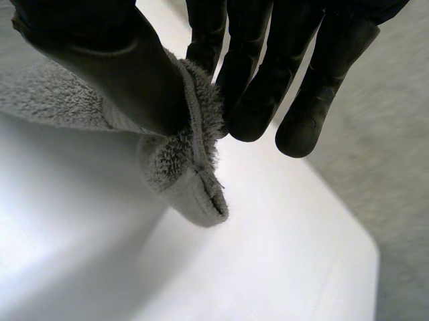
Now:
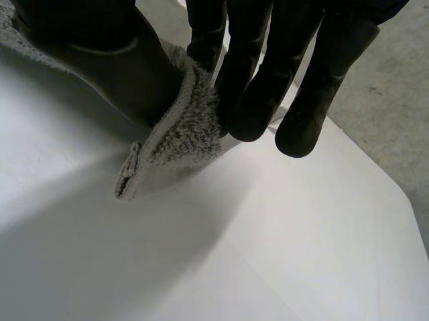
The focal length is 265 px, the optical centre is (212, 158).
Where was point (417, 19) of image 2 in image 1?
[390, 108]
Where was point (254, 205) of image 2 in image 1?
[228, 265]
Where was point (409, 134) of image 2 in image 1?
[383, 197]
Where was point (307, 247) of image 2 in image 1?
[261, 296]
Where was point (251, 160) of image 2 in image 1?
[233, 229]
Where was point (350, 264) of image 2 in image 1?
[293, 309]
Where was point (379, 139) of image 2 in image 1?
[358, 197]
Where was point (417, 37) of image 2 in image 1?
[390, 122]
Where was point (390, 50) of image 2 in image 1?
[369, 128]
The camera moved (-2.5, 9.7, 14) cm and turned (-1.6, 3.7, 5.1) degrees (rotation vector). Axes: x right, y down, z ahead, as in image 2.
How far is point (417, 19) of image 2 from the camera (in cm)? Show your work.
Match in image 1: (390, 108)
Lens distortion: small
Corrected for the turn = (390, 108) rotated by (1.6, -3.7, -5.1) degrees = (362, 88)
Disparity in y = 88 − 19 = 69 px
Pixels from centre = 88 − 158 = -70 px
Depth = (focal length × move down − pixels from centre × move ahead) ÷ disparity = (265 × 9.7 − (-70) × 14) ÷ 69 = (2570.5 − (-980)) ÷ 69 = 3550.5 ÷ 69 = 51.5 cm
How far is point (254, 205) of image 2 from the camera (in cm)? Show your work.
Match in image 1: (228, 265)
Lens distortion: small
Corrected for the turn = (228, 265) rotated by (1.6, -3.7, -5.1) degrees = (220, 255)
Disparity in y = 255 − 205 = 50 px
Pixels from centre = 255 − 158 = 97 px
Depth = (focal length × move down − pixels from centre × move ahead) ÷ disparity = (265 × 9.7 − 97 × 14) ÷ 50 = (2570.5 − 1358) ÷ 50 = 1212.5 ÷ 50 = 24.2 cm
